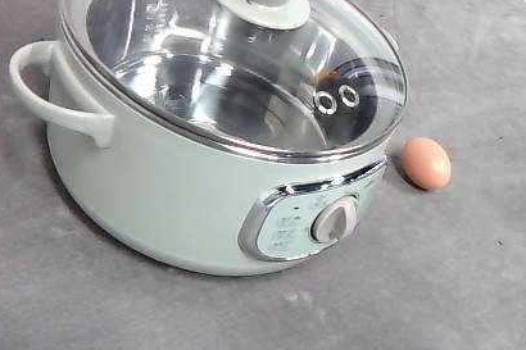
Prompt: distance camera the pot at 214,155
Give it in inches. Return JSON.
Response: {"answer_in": 12.9}

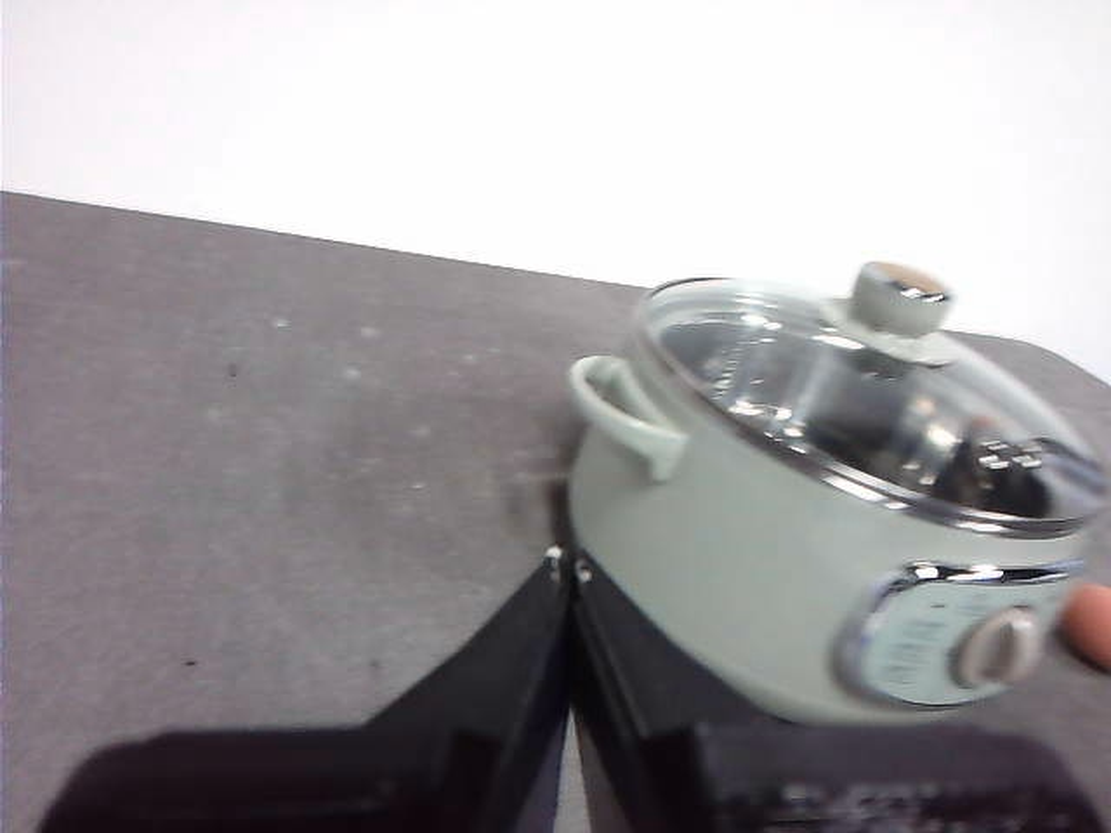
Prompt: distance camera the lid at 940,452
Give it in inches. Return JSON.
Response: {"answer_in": 16.9}

